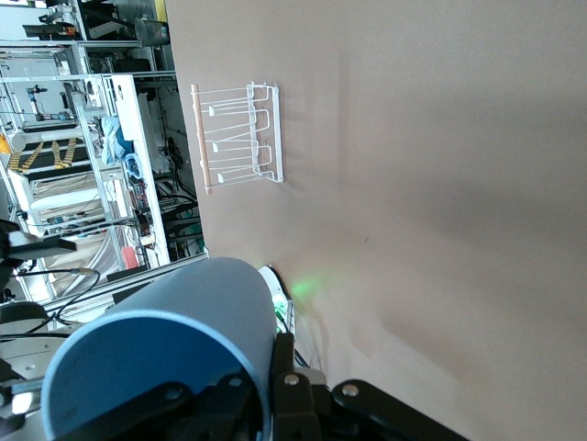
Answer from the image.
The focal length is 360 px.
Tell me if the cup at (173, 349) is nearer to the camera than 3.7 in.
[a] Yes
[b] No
b
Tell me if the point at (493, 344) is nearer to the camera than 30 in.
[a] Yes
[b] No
a
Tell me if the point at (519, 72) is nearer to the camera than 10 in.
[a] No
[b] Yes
a
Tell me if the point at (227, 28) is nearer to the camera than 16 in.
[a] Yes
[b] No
b
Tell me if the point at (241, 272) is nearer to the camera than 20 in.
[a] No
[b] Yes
b
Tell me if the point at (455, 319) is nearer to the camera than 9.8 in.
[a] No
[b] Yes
a
